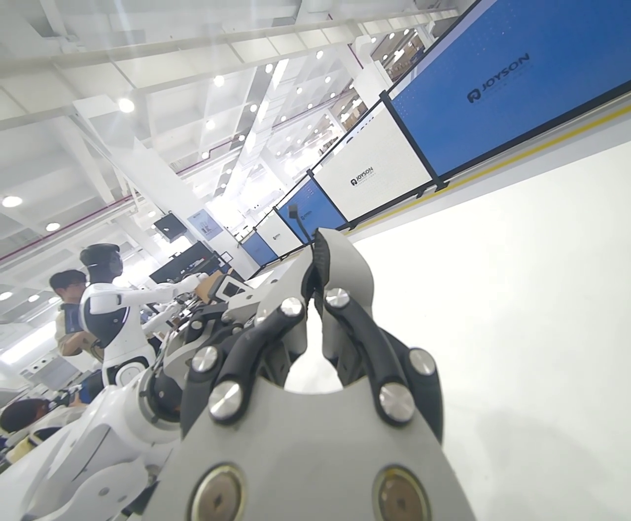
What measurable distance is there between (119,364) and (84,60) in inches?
140.25

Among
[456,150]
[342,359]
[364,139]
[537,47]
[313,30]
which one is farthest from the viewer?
[313,30]

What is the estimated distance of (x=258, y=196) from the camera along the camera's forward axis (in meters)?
5.836

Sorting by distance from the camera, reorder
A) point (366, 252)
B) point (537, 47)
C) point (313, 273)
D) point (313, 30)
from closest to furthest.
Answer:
point (313, 273) < point (366, 252) < point (537, 47) < point (313, 30)

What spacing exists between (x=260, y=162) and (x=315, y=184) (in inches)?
132.37

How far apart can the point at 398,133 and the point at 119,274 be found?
2.417 m

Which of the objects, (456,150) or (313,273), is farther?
(456,150)

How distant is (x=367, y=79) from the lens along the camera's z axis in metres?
4.952

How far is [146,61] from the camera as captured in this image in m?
2.940

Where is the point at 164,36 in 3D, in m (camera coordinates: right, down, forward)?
(-2.216, -2.811, 2.960)

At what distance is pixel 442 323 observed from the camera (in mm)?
273

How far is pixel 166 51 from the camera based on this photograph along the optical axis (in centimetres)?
305.8

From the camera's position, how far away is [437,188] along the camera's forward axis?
2300 millimetres

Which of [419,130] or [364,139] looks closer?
[419,130]

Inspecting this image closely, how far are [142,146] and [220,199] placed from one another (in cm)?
232.4

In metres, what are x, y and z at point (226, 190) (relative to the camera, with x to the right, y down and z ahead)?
(-2.642, -1.389, 5.599)

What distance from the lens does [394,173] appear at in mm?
2433

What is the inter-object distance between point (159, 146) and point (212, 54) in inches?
71.50

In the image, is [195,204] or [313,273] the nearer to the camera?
[313,273]

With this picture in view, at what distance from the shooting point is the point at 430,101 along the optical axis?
6.286 ft

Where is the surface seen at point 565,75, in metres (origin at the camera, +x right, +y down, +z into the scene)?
(1.612, -1.156, 1.497)

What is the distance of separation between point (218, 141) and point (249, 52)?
1910mm

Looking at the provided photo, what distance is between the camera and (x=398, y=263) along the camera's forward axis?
45.6 cm
